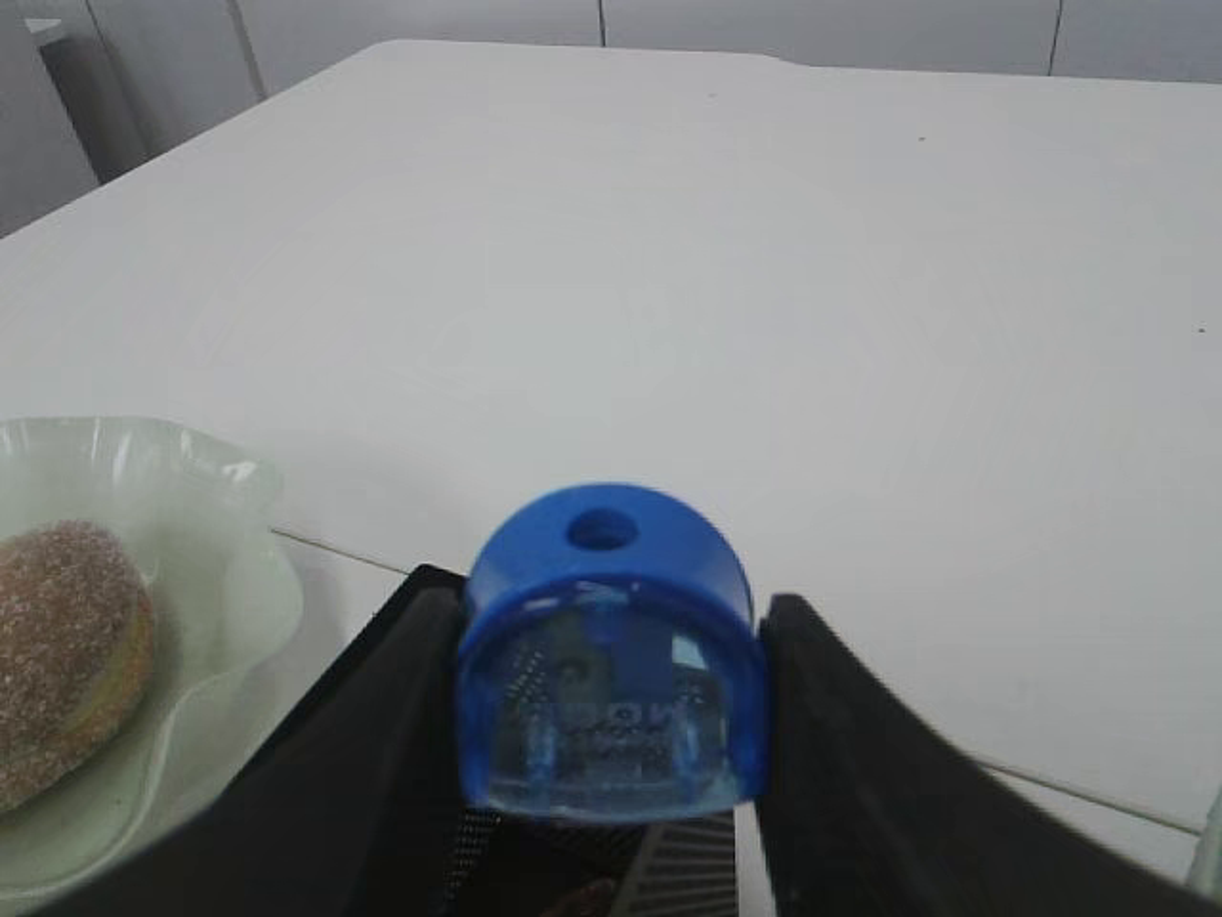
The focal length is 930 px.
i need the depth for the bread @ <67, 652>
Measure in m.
0.280 meters
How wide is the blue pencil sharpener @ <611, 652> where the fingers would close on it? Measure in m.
0.033 meters
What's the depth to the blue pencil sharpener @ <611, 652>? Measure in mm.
100 millimeters
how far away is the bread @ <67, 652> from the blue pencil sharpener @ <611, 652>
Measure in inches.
9.7 inches
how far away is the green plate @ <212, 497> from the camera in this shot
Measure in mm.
343 millimeters
